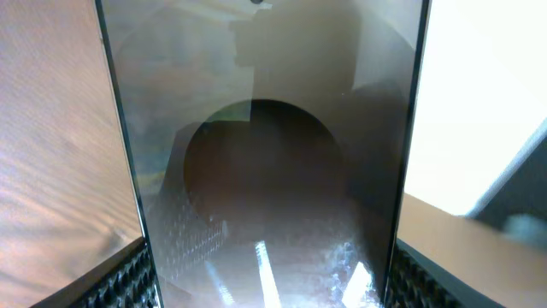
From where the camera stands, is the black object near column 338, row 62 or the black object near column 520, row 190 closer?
black object near column 338, row 62
